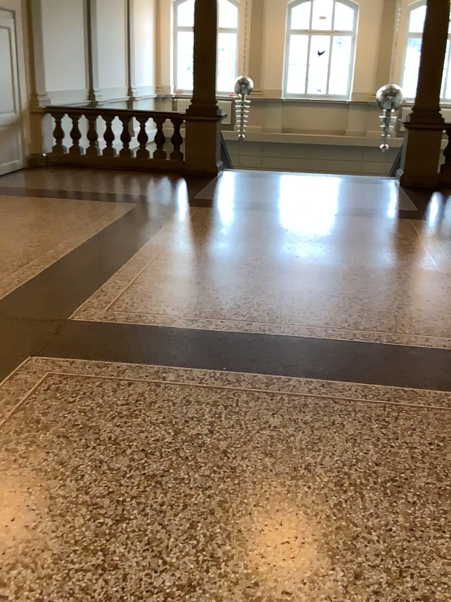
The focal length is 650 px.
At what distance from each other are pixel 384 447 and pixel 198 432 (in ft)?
2.63

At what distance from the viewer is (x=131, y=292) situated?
4556 millimetres

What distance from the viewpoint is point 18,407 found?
301 centimetres

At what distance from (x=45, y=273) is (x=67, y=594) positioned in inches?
126

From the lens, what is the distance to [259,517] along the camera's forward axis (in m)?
2.32

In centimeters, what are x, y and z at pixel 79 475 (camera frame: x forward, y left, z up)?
(253, 56, -67)

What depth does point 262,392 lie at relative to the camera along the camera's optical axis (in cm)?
323

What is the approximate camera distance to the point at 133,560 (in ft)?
6.92

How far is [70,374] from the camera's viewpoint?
3.35 meters

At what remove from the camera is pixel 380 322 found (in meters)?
4.13

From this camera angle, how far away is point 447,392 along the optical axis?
3.28 m

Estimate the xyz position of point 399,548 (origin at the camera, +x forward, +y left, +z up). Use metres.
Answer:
(2.19, -0.58, -0.83)

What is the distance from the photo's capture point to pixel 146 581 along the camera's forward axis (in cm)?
202

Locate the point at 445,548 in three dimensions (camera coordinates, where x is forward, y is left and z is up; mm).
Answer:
(2199, -738, -830)

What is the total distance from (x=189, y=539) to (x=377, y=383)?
1.52m

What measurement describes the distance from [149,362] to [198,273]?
1.54m

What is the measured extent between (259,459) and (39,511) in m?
0.87
